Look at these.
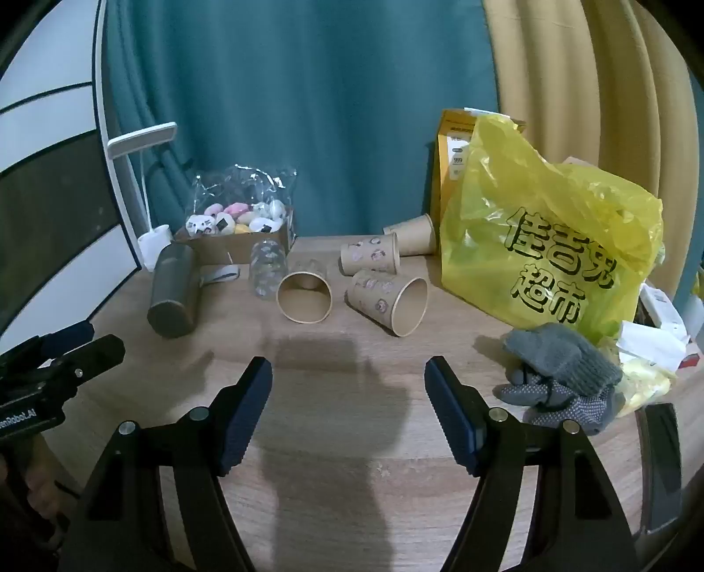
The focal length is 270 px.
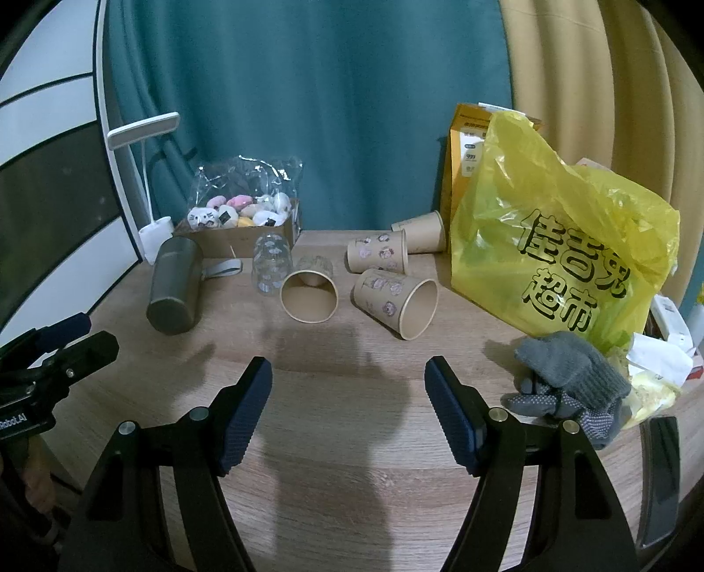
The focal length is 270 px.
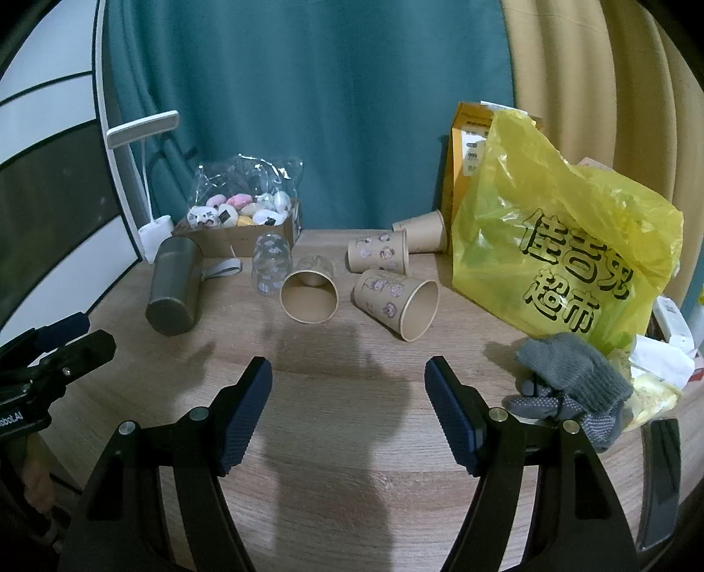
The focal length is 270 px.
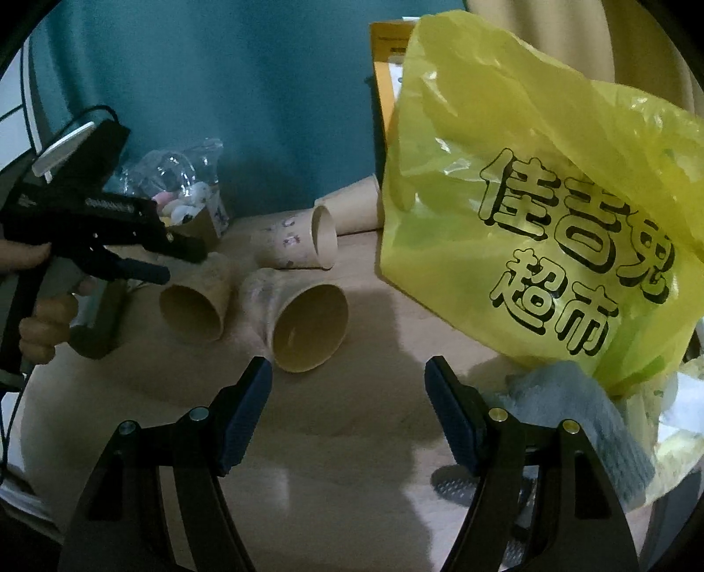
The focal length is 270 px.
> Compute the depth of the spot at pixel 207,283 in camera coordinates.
about 235 mm
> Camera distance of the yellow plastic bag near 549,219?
about 149 mm
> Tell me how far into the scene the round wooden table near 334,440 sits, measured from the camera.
about 168 mm
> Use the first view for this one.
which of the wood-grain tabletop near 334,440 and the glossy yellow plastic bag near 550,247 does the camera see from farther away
the glossy yellow plastic bag
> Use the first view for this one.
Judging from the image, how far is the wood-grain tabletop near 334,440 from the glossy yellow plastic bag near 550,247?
about 334 mm
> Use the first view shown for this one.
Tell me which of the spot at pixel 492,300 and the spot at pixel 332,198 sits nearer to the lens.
the spot at pixel 492,300
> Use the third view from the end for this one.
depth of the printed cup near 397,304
about 282 mm
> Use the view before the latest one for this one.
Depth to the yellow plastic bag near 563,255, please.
about 252 mm
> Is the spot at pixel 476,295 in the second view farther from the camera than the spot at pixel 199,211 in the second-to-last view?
no
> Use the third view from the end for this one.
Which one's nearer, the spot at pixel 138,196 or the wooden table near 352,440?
the wooden table near 352,440
